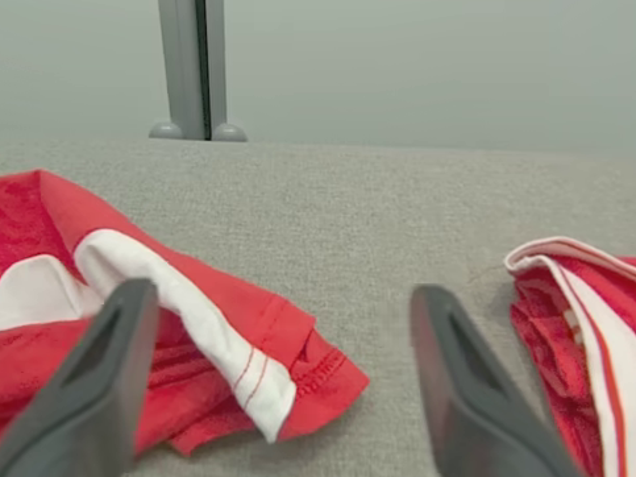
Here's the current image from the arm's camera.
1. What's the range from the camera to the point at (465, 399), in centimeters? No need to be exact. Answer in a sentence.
In camera coordinates, the point at (465, 399) has a depth of 8 cm.
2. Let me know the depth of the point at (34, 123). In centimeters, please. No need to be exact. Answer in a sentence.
In camera coordinates, the point at (34, 123) has a depth of 72 cm.
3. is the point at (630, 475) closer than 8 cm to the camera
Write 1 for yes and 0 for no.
0
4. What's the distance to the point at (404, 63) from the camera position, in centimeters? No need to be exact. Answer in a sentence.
The point at (404, 63) sits 67 cm from the camera.
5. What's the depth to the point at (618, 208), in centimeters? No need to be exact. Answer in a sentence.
The z-distance from the camera to the point at (618, 208) is 37 cm.
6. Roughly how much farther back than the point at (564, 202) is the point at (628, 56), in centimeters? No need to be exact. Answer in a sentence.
The distance from the camera to the point at (628, 56) exceeds that to the point at (564, 202) by 29 cm.
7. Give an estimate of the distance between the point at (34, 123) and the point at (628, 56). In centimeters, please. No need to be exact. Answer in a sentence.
The real-world distance between the point at (34, 123) and the point at (628, 56) is approximately 63 cm.
